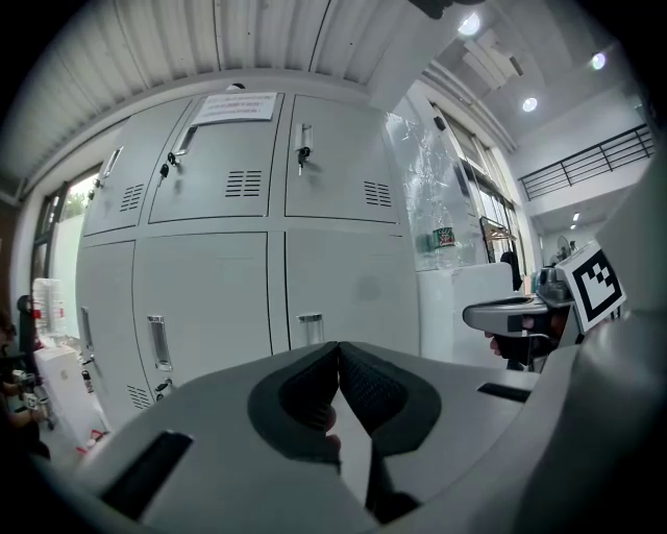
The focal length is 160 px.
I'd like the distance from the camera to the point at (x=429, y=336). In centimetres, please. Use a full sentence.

From the viewpoint of this photo, the point at (x=429, y=336) is 33.5 centimetres away.

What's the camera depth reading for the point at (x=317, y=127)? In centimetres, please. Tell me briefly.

The point at (x=317, y=127) sits 31.7 centimetres from the camera.

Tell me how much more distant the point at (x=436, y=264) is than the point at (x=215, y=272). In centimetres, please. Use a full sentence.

Relative to the camera, the point at (x=436, y=264) is deeper than the point at (x=215, y=272) by 20.4 centimetres.

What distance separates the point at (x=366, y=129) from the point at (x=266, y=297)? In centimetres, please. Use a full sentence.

The direct distance between the point at (x=366, y=129) and the point at (x=266, y=297) works out to 50.3 centimetres.

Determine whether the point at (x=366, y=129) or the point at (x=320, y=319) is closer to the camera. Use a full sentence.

Between the point at (x=320, y=319) and the point at (x=366, y=129), the nearer to the camera turns out to be the point at (x=320, y=319).

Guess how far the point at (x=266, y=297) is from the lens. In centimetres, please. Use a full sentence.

The distance between the lens and the point at (x=266, y=297) is 24.9 centimetres.

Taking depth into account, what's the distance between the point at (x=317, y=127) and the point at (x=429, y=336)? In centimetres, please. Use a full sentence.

The point at (x=317, y=127) and the point at (x=429, y=336) sit about 58.9 centimetres from each other.

